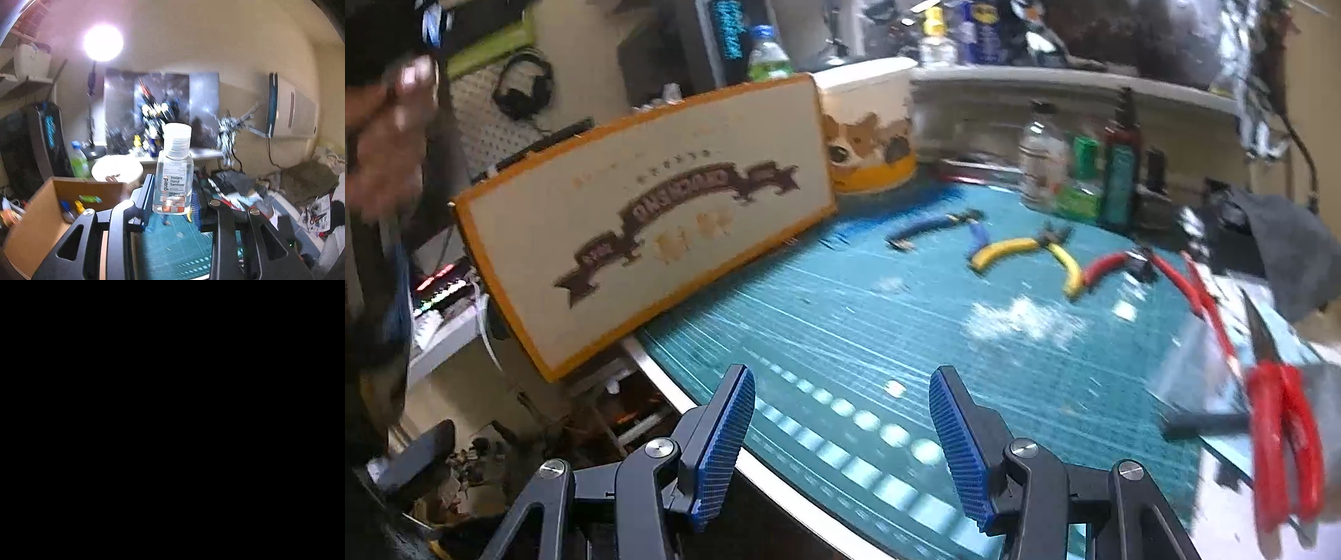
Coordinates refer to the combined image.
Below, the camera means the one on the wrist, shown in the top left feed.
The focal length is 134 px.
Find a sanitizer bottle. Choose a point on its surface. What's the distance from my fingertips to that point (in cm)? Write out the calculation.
Where the fingertips would meet: pixel (171, 179), depth ≈ 13.1 cm
Sanitizer bottle: pixel (173, 172), depth ≈ 9.1 cm
Forward = object depth - fingertip depth = 9.1 - 13.1 = -4.0 cm
Right of the fingertips ≈ 0.1 cm
Down from the fingertips ≈ -1.5 cm
Total distance = √(forward² + right² + down²) = √((-4.0)² + 0.1² + (-1.5)²) = 4.3 cm
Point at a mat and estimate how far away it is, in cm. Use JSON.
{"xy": [172, 248], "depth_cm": 28.4}
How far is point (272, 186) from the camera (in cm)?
75.2
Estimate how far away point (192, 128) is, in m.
0.688
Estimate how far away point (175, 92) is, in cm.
63.7
